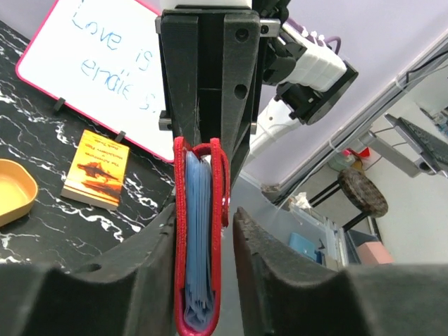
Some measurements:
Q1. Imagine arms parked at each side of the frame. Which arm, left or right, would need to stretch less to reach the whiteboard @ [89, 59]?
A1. left

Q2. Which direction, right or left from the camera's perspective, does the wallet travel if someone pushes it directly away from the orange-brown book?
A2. right

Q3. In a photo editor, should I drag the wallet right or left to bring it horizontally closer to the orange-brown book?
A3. left

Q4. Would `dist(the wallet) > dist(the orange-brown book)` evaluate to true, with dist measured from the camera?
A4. no

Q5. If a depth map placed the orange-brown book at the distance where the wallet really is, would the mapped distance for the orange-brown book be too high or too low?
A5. too low

